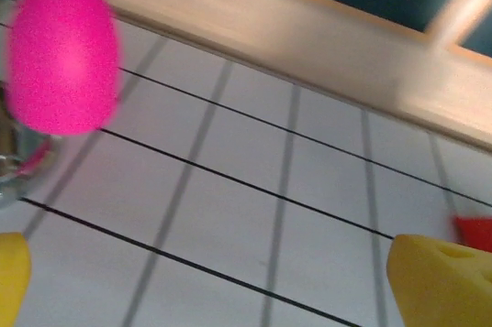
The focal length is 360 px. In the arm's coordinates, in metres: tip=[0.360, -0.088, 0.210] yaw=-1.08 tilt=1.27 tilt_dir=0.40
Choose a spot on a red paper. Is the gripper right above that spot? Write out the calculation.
Red paper: pixel (479, 230)
Going straight down, the gripper lands: below the picture
Offset right in the picture ≈ 0.343 m
Offset up in the picture ≈ 0.144 m
Picture right, in the arm's axes = (cos(yaw), sin(yaw)) = (cos(-1.08), sin(-1.08)) = (0.471, -0.882)
Picture up, in the arm's axes = (-sin(yaw), cos(yaw)) = (0.882, 0.471)
Move = offset right × picture right + offset up × picture up = 0.343 × (0.471, -0.882) + 0.144 × (0.882, 0.471) = (0.289, -0.235) m
New position = tip + move = (0.360, -0.088) + (0.289, -0.235) = (0.649, -0.323) m
Length of the move = √(0.289² + (-0.235)²) = 0.372 m
Lined up (within 0.02 m)? 0.372 ≥ 0.02, so no
